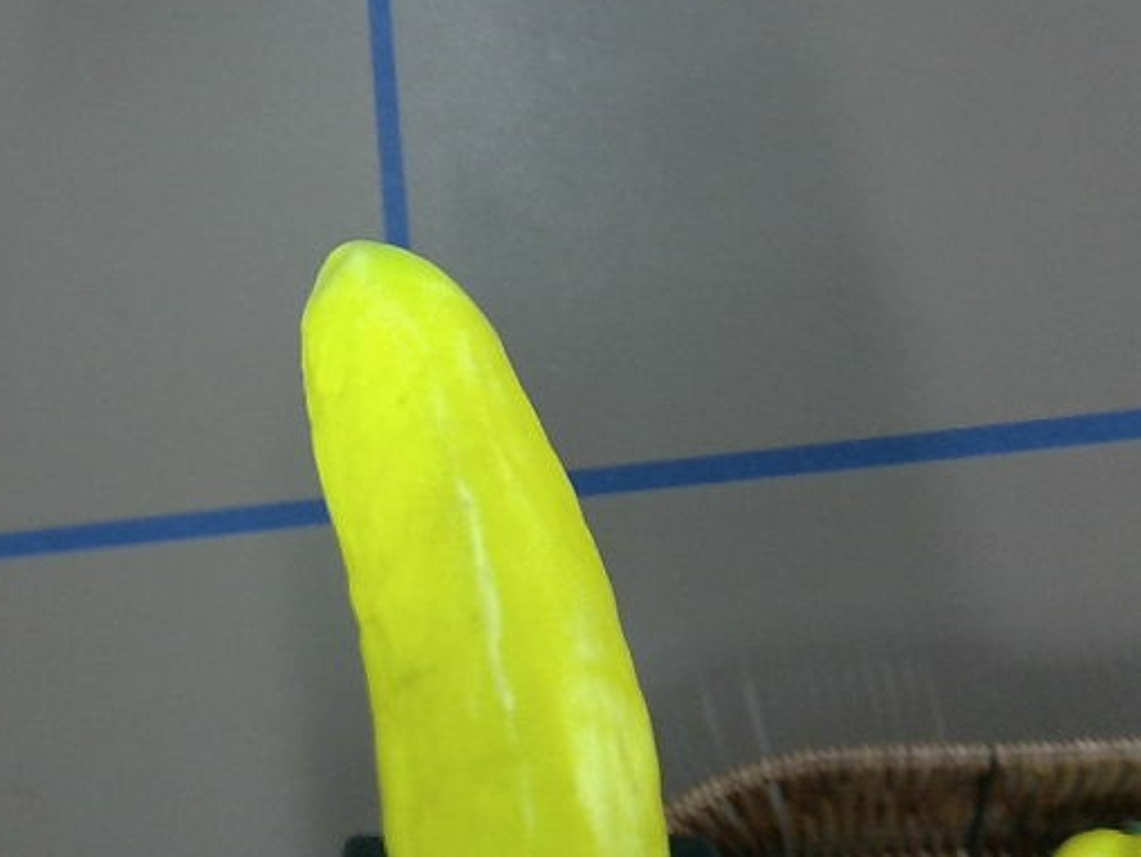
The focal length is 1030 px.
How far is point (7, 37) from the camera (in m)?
0.485
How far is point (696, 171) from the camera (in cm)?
41.0
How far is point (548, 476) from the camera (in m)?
0.145
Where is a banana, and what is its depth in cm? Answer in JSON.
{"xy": [505, 696], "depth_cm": 12.3}
